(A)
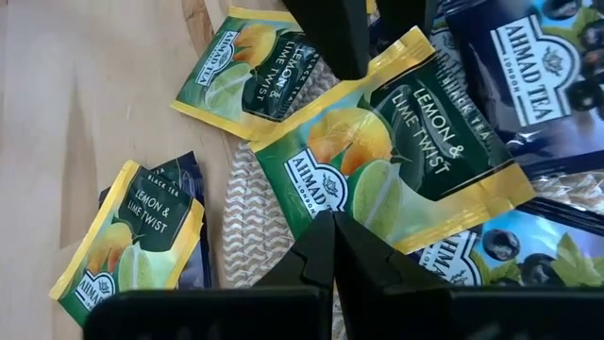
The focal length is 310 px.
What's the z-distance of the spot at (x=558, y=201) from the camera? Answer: around 8.2 cm
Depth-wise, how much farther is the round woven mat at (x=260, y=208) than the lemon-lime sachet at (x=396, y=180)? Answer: around 2.2 cm
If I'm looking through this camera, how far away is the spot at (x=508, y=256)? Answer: around 8.3 cm
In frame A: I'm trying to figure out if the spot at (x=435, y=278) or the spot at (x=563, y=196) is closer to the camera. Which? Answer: the spot at (x=435, y=278)
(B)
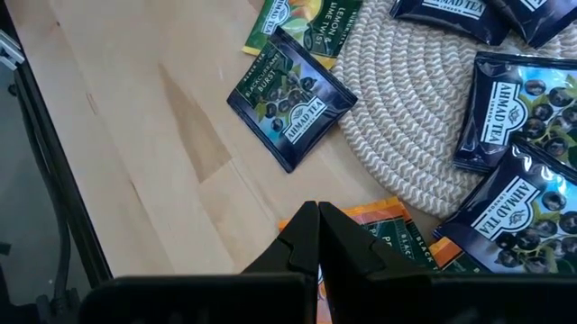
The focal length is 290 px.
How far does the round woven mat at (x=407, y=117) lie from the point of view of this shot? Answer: around 17.0 cm
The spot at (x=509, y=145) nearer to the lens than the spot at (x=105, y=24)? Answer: yep
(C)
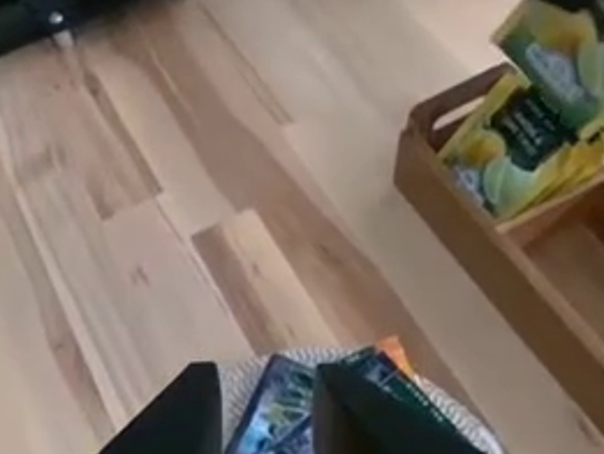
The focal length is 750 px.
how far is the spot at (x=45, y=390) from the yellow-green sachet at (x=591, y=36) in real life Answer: around 32.3 cm
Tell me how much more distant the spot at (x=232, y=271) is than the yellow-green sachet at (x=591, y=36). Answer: around 12.0 cm
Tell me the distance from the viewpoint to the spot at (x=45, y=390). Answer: around 40.8 cm
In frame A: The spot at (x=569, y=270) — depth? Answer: around 8.0 cm
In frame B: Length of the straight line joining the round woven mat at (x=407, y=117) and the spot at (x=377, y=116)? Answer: around 1.7 cm
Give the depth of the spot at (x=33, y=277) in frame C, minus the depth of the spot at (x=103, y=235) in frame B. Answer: 21.6 cm
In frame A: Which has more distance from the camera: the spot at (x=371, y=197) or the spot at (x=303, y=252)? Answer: the spot at (x=371, y=197)
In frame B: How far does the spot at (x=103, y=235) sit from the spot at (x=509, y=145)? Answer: around 28.4 cm
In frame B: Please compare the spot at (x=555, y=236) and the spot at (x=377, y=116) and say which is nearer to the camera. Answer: the spot at (x=555, y=236)
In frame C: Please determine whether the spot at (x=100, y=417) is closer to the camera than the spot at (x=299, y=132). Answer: yep
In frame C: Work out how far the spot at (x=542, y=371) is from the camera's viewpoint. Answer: around 41.6 cm
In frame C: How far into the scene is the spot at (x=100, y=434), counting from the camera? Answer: around 39.4 cm
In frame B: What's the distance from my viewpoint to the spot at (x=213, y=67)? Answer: around 22.7 cm
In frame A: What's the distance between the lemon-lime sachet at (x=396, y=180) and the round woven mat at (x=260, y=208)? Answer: around 5.1 cm
